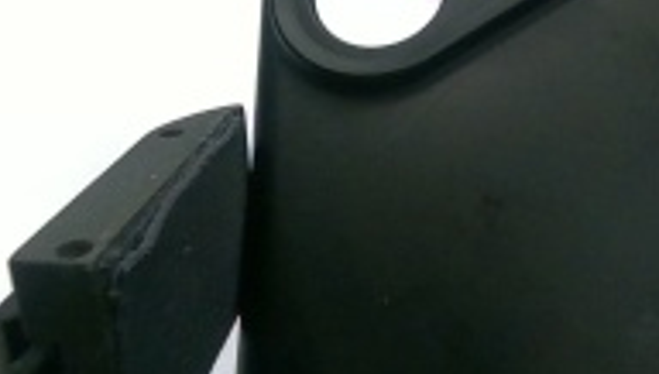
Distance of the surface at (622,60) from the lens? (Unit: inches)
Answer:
3.4
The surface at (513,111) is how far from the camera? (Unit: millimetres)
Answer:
89
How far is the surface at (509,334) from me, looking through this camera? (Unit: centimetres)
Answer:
8.4
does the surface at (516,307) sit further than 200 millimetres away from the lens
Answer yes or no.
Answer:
no
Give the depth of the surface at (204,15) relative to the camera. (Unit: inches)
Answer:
12.3
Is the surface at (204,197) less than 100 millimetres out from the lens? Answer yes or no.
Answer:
yes
